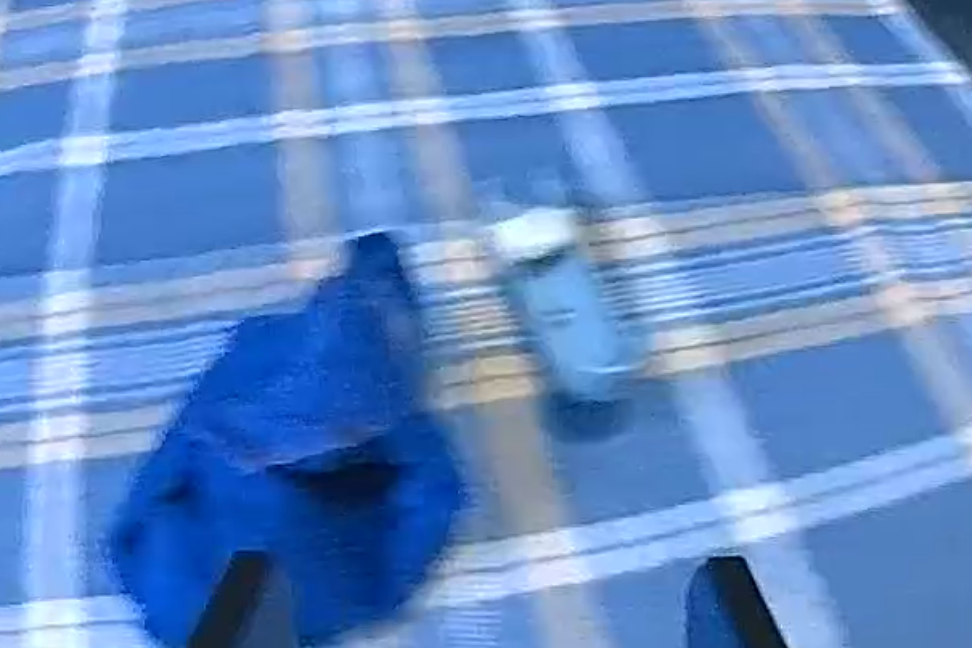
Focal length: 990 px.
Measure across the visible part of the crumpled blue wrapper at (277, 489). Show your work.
True span ≈ 6.6 cm
Edges: (237, 325), (316, 645)
Span in pixels = sqrt((316 - 237)^2 + (645 - 325)^2) = 330 px
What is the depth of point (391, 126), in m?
0.295
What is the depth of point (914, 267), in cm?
26.9
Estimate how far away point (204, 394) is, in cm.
18.8
